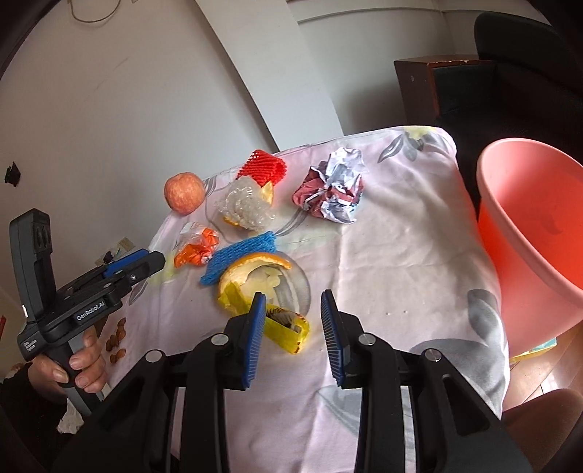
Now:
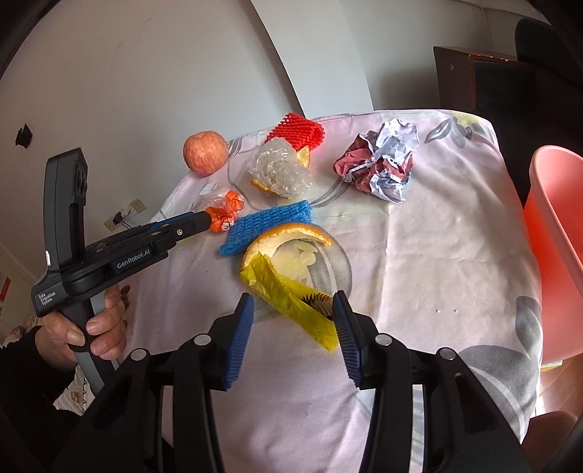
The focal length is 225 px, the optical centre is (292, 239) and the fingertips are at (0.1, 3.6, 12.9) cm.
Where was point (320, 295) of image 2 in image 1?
[277, 309]
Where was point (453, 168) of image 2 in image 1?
[402, 182]
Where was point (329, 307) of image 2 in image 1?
[284, 317]
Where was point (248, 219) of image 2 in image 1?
[223, 252]
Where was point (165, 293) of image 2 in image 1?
[158, 322]
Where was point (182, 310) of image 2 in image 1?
[173, 334]
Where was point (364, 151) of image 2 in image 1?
[318, 180]
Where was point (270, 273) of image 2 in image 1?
[239, 296]
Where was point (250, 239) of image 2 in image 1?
[224, 269]
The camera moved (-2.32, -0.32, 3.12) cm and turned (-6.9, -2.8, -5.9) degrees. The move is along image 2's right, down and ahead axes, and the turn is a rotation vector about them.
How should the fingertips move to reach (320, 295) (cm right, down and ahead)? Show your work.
Same point in image 1: (277, 309)
Lens distortion: small
With the camera's turn undone = (277, 309) rotated by (6.9, 2.8, 5.9) degrees = (283, 279)
Parallax in x = 283 - 320 = -37 px
Pixels from centre = 283 - 292 = -9 px
Depth = (focal length * move right - pixels from centre * move ahead) / parallax = (225 * (-2.32) - (-9) * 3.12) / (-37) = (-522 - (-28.08)) / (-37) = -493.92 / (-37) = 13.3 cm
Right of the camera = (x - centre x) * depth / focal length = (320 - 292) * 13.3 / 225 = 1.7 cm
Down from the camera = (y - centre y) * depth / focal length = (295 - 239) * 13.3 / 225 = 3.3 cm
Offset = (right, down, depth) - fingertips = (1.7, 3.3, 13.3) - (0.1, 3.6, 12.9) = (1.6, -0.3, 0.4) cm
Is that point where the fingertips would close? maybe
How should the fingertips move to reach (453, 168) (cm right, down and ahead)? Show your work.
Same point in image 1: (402, 182)
Lens distortion: too large to triangulate
Depth ≈ 17.9 cm
Right of the camera ≈ 16.5 cm
Down from the camera ≈ -7.4 cm
Offset = (right, down, depth) - fingertips = (16.5, -7.4, 17.9) - (0.1, 3.6, 12.9) = (16.4, -11.0, 5.0) cm
Is that point where the fingertips would close? no
